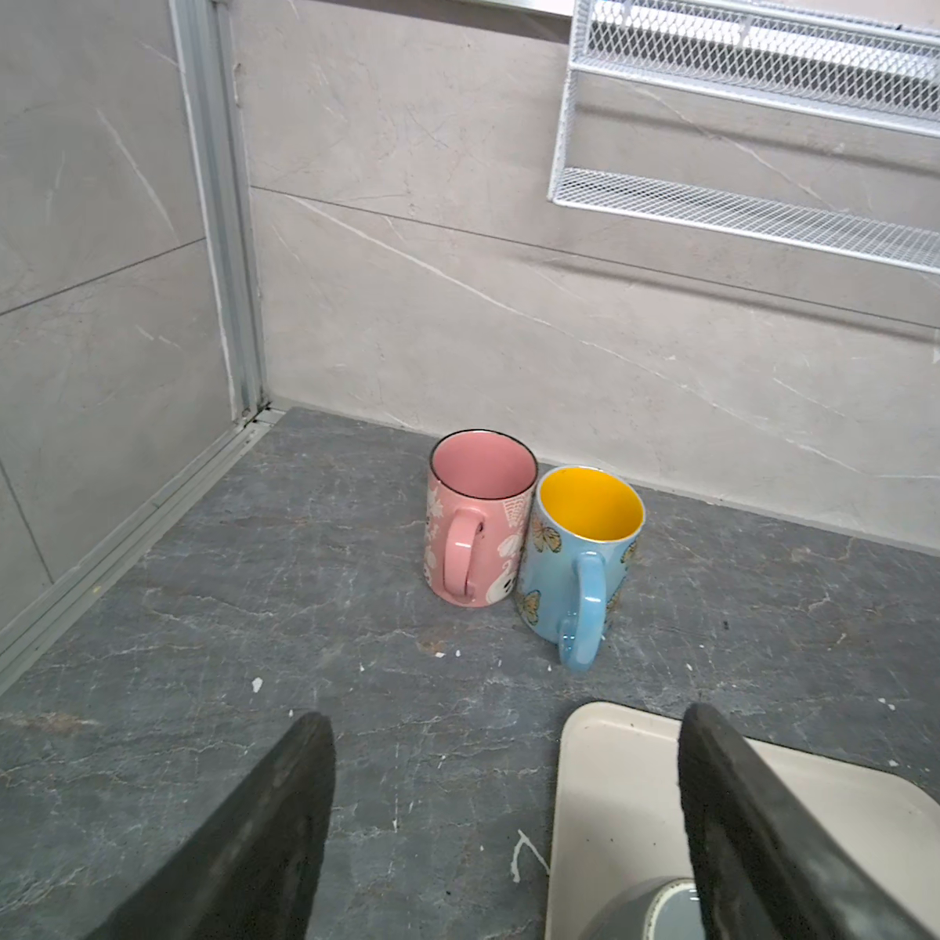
If the gripper pushed the blue butterfly mug at (589, 507) sideways away from itself, which way would the blue butterfly mug at (589, 507) slide, right or left, from the camera's view?
=> right
Shifting the gripper to the camera's right: is that moving closer to the handle at (579, 644)?
=> yes
If this photo were printed and then turned round through a full circle, which side would the beige tray at (620, 833) be on, right or left?
=> right
